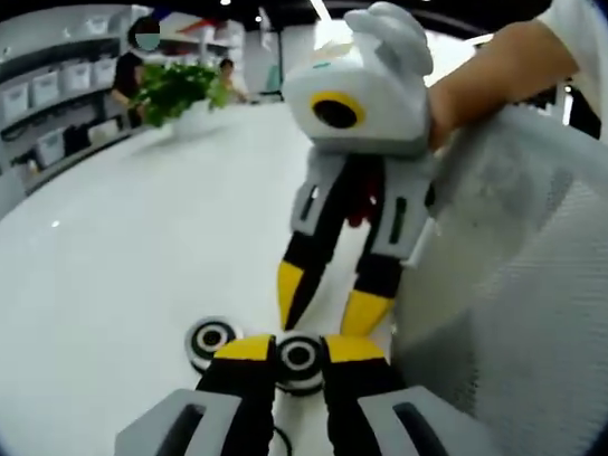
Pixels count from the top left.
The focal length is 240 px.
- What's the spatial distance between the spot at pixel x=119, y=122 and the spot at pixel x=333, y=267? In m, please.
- 2.985 m.
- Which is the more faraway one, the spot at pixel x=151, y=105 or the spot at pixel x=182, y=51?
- The spot at pixel x=182, y=51.
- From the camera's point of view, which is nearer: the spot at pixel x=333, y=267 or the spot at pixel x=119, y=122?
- The spot at pixel x=333, y=267.
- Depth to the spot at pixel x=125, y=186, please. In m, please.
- 0.397 m.
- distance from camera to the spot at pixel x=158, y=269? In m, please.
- 0.208 m.
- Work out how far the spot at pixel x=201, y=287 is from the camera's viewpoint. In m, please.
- 0.194 m.
